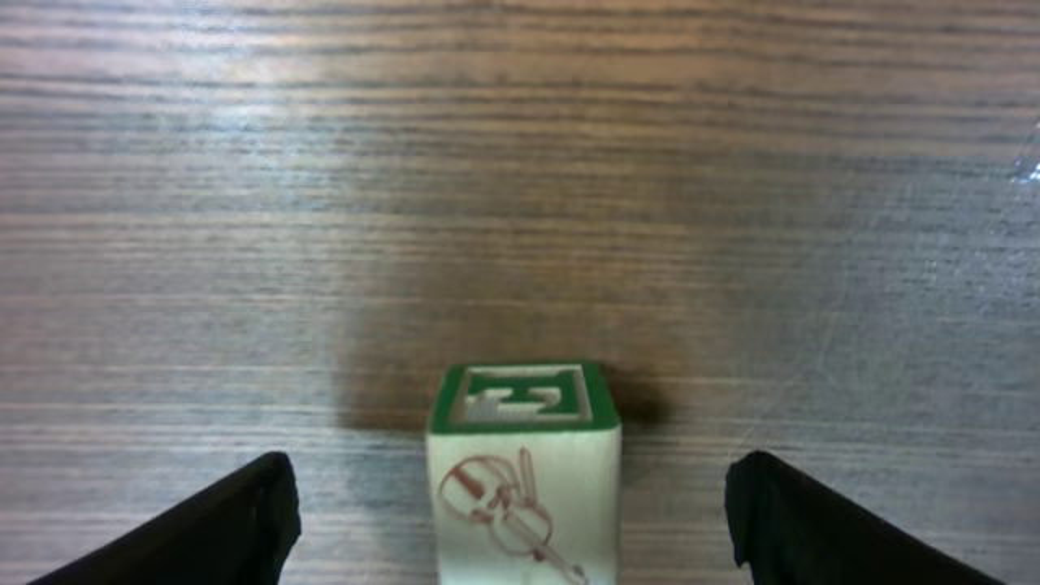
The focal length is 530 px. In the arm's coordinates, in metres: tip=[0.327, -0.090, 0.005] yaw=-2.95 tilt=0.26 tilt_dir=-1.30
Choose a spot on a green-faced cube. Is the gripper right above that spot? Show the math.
Green-faced cube: pixel (525, 424)
Where the gripper would land: (516, 480)
Gap right in the picture ≈ 0.001 m
Gap up in the picture ≈ 0.016 m
Picture right, in the arm's axes = (cos(yaw), sin(yaw)) = (cos(-2.95), sin(-2.95)) = (-0.982, -0.190)
Picture up, in the arm's axes = (-sin(yaw), cos(yaw)) = (0.190, -0.982)
Move = gap right · picture right + gap up · picture up = 0.001 · (-0.982, -0.190) + 0.016 · (0.190, -0.982) = (0.002, -0.016) m
Target = tip + move = (0.327, -0.090) + (0.002, -0.016) = (0.329, -0.106) m
Length of the move = √(0.002² + (-0.016)²) = 0.016 m
Lined up (within 0.02 m)? 0.016 < 0.02, so yes
